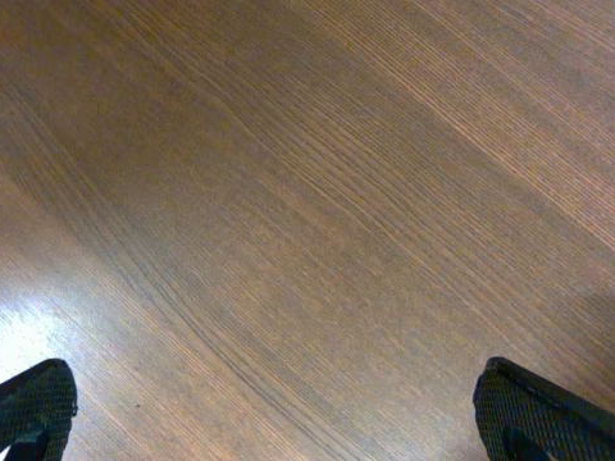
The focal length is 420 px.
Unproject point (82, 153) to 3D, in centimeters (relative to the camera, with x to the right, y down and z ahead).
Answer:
(-20.5, -7.1, 36.5)

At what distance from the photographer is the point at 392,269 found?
339 mm

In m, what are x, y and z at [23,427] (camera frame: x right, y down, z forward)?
(-0.053, 0.036, 0.073)

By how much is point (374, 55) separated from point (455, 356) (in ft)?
0.824

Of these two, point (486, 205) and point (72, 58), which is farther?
point (72, 58)

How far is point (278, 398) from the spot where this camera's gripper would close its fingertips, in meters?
0.270

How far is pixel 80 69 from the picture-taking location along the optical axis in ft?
1.209

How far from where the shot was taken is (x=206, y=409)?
0.348 metres

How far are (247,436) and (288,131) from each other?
0.258 m

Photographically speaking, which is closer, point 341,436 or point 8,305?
point 341,436

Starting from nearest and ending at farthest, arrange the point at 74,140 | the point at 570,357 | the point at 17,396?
the point at 17,396, the point at 570,357, the point at 74,140

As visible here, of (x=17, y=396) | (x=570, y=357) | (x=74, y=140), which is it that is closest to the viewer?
(x=17, y=396)

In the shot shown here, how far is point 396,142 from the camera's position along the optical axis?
0.342m

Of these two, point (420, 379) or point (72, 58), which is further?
point (72, 58)

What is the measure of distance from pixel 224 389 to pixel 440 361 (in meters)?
0.178

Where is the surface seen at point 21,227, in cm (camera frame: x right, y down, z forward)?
(-26.6, -0.3, 36.8)

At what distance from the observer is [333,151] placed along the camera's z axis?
346 mm

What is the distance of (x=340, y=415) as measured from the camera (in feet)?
1.111

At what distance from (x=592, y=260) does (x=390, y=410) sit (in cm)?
19.4

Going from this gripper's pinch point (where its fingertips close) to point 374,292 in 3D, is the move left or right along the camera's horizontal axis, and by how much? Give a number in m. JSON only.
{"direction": "right", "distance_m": 0.060}

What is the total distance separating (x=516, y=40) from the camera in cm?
33.6

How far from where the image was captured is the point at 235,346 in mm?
348

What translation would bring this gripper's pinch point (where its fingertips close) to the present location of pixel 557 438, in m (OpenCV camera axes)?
(0.048, 0.001, -0.024)

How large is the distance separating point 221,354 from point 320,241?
12.8cm

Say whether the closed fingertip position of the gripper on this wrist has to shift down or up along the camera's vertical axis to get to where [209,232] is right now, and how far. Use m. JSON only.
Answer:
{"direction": "up", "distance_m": 0.032}

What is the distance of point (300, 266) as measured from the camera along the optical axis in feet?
1.133

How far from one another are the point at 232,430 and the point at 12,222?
277mm
